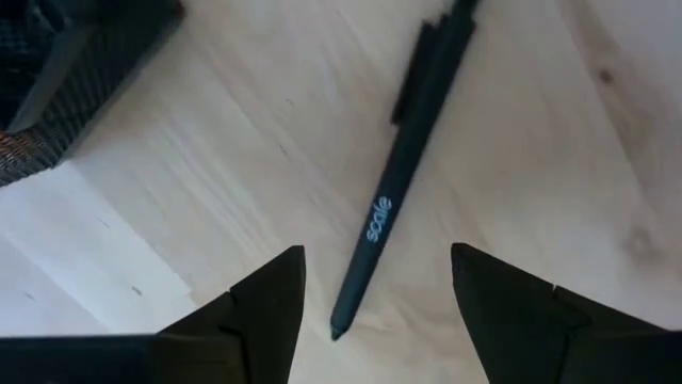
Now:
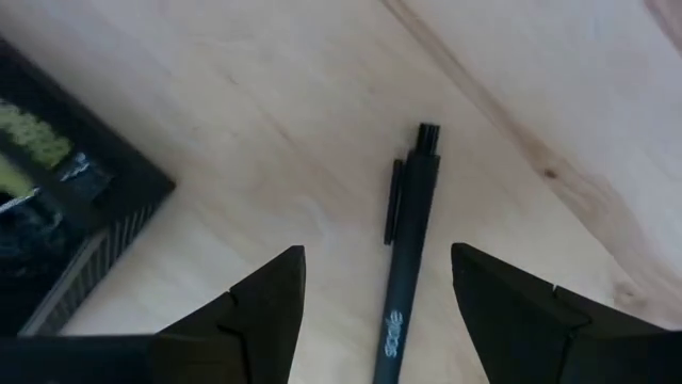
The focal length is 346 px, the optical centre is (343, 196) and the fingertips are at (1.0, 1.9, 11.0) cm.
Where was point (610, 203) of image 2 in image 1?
[665, 128]
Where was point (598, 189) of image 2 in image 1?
[657, 107]
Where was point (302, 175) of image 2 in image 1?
[317, 26]
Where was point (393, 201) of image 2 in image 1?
[410, 76]
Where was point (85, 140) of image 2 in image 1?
out of view
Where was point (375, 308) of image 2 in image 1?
[365, 194]
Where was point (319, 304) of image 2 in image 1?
[310, 176]
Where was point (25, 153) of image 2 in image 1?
out of view
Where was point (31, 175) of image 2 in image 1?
out of view
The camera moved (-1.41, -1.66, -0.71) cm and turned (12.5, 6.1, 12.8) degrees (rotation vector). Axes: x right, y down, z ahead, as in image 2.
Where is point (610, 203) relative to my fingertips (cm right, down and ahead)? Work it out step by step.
Same point in image 1: (665, 128)
Lens distortion: small
Corrected for the turn = (665, 128) rotated by (-12.5, -6.1, -12.8) degrees = (581, 149)
Disparity in y = 149 - 203 = -54 px
Pixels from centre = 149 - 196 = -47 px
Depth = (focal length × move down - pixels from centre × move ahead) / disparity = (346 × (-1.66) - (-47) × (-0.71)) / (-54) = (-574.36 - 33.37) / (-54) = -607.73 / (-54) = 11.3 cm
Right of the camera = (x - centre x) × depth / focal length = (610 - 343) × 11.3 / 346 = 8.7 cm
Down from the camera = (y - centre y) × depth / focal length = (203 - 196) × 11.3 / 346 = 0.2 cm
From the fingertips = (right, down, depth) - fingertips = (8.7, 0.2, 11.3) - (1.0, 1.9, 11.0) = (7.7, -1.7, 0.3) cm
Would closing now pinch that exact spot? no
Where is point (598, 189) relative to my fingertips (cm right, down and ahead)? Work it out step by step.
Same point in image 1: (657, 107)
Lens distortion: small
Corrected for the turn = (657, 107) rotated by (-12.5, -6.1, -12.8) degrees = (568, 133)
Disparity in y = 133 - 189 = -56 px
Pixels from centre = 133 - 196 = -63 px
Depth = (focal length × move down - pixels from centre × move ahead) / disparity = (346 × (-1.66) - (-63) × (-0.71)) / (-56) = (-574.36 - 44.73) / (-56) = -619.09 / (-56) = 11.1 cm
Right of the camera = (x - centre x) × depth / focal length = (598 - 343) × 11.1 / 346 = 8.2 cm
Down from the camera = (y - centre y) × depth / focal length = (189 - 196) × 11.1 / 346 = -0.2 cm
From the fingertips = (right, down, depth) - fingertips = (8.2, -0.2, 11.1) - (1.0, 1.9, 11.0) = (7.2, -2.1, 0.1) cm
Would closing now pinch that exact spot? no
